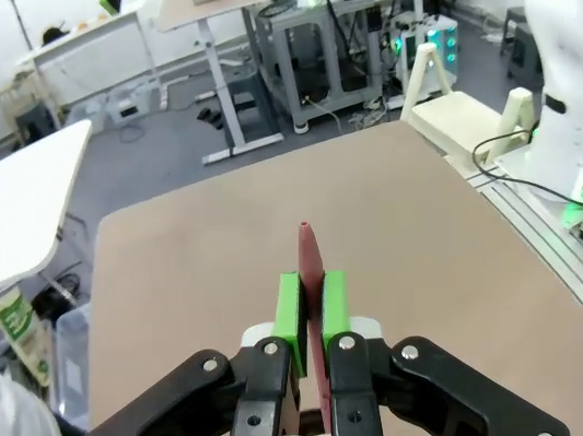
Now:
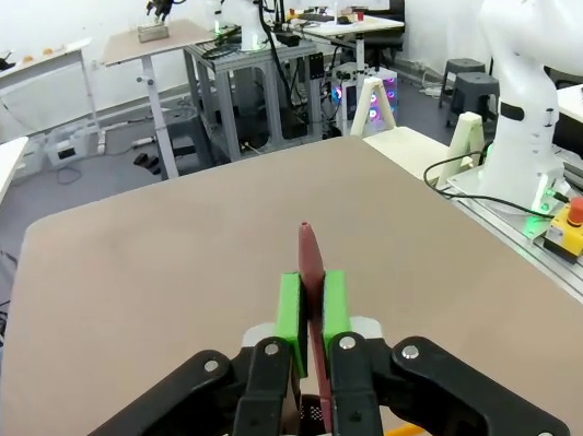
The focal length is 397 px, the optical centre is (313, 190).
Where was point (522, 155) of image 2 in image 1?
[564, 146]
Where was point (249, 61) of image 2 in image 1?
[306, 18]
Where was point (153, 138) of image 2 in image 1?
[215, 93]
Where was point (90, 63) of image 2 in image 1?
[146, 22]
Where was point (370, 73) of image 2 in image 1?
[429, 23]
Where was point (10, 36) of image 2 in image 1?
[62, 6]
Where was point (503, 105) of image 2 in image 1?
[547, 97]
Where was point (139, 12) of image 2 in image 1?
out of view
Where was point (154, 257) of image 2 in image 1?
[215, 254]
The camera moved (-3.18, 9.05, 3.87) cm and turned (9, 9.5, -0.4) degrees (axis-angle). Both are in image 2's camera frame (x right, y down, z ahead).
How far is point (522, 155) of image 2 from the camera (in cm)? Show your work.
Same point in image 1: (564, 146)
Lens distortion: too large to triangulate
Depth ≈ 64.9 cm
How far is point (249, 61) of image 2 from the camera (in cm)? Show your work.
Same point in image 1: (306, 18)
Lens distortion: too large to triangulate
Depth ≈ 205.0 cm
